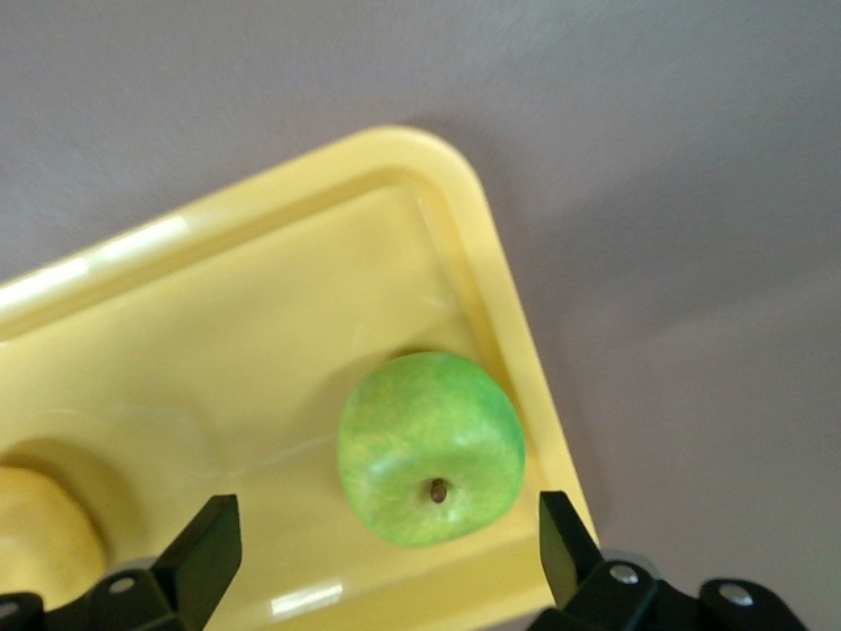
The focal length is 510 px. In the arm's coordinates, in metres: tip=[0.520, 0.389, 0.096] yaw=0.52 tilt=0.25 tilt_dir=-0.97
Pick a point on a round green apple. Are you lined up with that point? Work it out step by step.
Round green apple: at (430, 433)
Spot straight below the gripper: (392, 450)
Error right in the image ≈ 0.015 m
Error up in the image ≈ 0.006 m
Image right, in the arm's axes = (cos(yaw), sin(yaw)) = (cos(0.52), sin(0.52)) = (0.868, 0.497)
Image up, in the arm's axes = (-sin(yaw), cos(yaw)) = (-0.497, 0.868)
Move = error right * image right + error up * image up = 0.015 * (0.868, 0.497) + 0.006 * (-0.497, 0.868) = (0.010, 0.013) m
Goal = tip + move = (0.520, 0.389) + (0.010, 0.013) = (0.530, 0.402) m
Length of the move = sqrt(0.010^2 + 0.013^2) = 0.016 m
Lined up (within 0.02 m)? 0.016 < 0.02, so yes
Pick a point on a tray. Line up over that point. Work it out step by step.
Tray: at (181, 360)
Spot straight below the gripper: (392, 450)
Error right in the image ≈ -0.102 m
Error up in the image ≈ 0.009 m
Image right, in the arm's axes = (cos(yaw), sin(yaw)) = (cos(0.52), sin(0.52)) = (0.868, 0.497)
Image up, in the arm's axes = (-sin(yaw), cos(yaw)) = (-0.497, 0.868)
Move = error right * image right + error up * image up = -0.102 * (0.868, 0.497) + 0.009 * (-0.497, 0.868) = (-0.093, -0.043) m
Goal = tip + move = (0.520, 0.389) + (-0.093, -0.043) = (0.427, 0.346) m
Length of the move = sqrt((-0.093)^2 + (-0.043)^2) = 0.102 m
Lined up already (within 0.02 m)? 0.102 >= 0.02, so no
